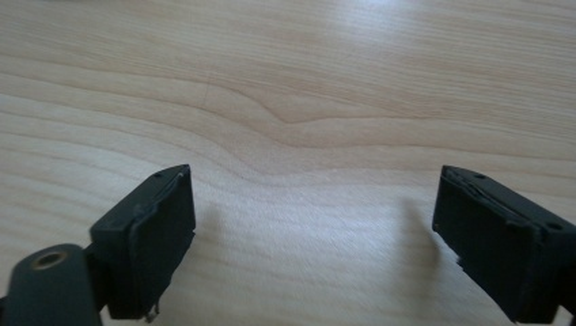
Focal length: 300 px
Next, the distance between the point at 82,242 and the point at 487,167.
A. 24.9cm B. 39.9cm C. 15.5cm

C. 15.5cm

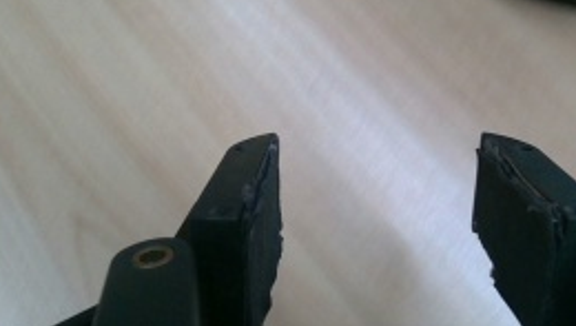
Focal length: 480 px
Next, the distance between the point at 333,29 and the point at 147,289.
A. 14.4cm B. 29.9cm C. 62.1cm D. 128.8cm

A. 14.4cm

